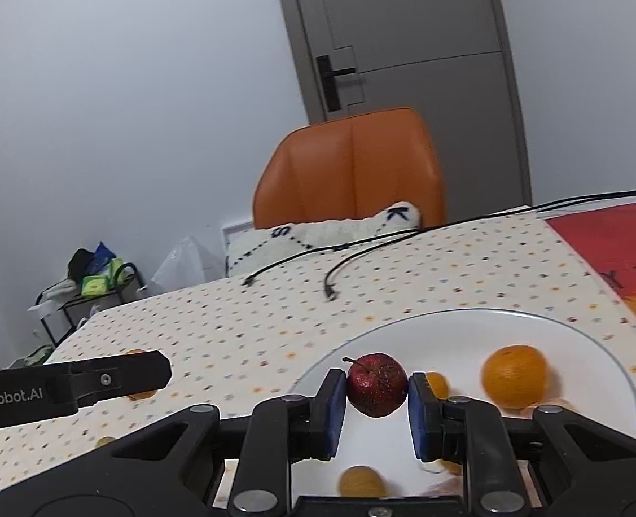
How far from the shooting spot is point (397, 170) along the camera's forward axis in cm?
88.7

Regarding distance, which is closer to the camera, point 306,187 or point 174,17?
point 306,187

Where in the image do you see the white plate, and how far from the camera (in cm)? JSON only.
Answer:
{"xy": [481, 319], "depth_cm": 27.7}

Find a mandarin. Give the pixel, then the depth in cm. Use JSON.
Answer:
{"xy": [515, 378], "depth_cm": 21.3}

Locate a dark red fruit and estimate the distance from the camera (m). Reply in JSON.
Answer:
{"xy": [378, 392], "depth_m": 0.125}

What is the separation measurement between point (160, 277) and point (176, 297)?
1.191m

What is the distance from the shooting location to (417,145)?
0.833m

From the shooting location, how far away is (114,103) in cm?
170.0

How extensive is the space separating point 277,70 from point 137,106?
25.91 inches

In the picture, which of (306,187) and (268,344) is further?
(306,187)

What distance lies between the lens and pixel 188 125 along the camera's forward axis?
172.4 centimetres

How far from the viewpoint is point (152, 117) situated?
5.640 ft

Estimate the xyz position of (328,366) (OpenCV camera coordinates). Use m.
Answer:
(0.006, 0.074, 0.282)

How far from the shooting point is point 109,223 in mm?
1911

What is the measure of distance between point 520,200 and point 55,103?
7.496ft

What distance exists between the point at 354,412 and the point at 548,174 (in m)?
1.523

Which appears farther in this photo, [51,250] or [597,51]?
[51,250]

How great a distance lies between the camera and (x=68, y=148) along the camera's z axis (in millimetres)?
1784

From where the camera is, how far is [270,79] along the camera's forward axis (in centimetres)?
163.6

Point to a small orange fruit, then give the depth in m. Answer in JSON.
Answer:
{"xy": [361, 482], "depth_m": 0.192}

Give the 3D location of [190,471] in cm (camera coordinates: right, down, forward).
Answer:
(-2.5, 3.9, 6.9)
